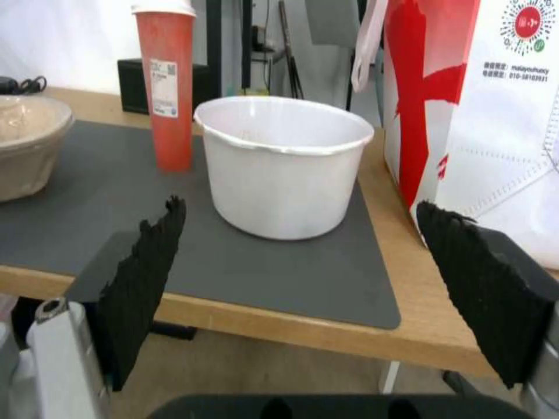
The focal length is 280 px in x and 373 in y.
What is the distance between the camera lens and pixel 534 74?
0.287 m

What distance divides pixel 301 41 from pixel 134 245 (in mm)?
3162

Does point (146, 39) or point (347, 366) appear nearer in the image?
point (146, 39)

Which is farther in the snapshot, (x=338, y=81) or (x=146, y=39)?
(x=338, y=81)

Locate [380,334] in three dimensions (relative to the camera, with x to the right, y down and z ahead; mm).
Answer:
(90, 85, 253)

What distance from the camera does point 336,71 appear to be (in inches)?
117.86

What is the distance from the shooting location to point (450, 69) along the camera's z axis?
30.9 cm

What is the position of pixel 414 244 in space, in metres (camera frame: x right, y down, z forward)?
(0.172, 0.034, 0.359)

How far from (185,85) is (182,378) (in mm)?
939

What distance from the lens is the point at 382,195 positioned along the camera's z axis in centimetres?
46.5

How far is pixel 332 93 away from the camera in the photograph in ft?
10.081

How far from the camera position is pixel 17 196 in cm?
34.9

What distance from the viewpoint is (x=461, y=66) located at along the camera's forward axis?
30.0 cm

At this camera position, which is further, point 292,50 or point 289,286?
point 292,50

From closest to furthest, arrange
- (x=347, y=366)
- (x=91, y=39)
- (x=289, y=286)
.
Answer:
(x=289, y=286)
(x=91, y=39)
(x=347, y=366)

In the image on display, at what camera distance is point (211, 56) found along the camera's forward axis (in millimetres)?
970

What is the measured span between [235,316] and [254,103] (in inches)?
11.47

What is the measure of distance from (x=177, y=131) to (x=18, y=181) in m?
0.197

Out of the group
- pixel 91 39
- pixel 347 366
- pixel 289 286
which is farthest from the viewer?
pixel 347 366

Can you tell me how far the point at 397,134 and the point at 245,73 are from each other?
121.3 cm

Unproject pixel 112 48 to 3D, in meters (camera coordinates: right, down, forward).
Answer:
(-0.520, -0.371, 0.858)

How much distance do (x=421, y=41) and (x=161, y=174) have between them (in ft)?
1.282

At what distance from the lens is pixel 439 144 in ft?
1.064
